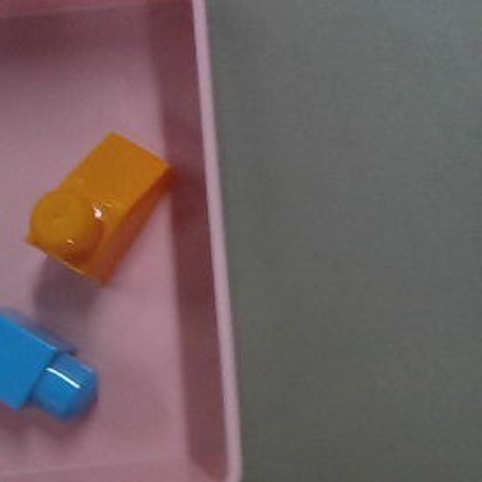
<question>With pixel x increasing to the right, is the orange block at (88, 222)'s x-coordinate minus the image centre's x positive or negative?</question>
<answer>Negative.</answer>
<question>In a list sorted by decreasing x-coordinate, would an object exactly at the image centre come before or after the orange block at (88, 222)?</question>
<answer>Before.</answer>
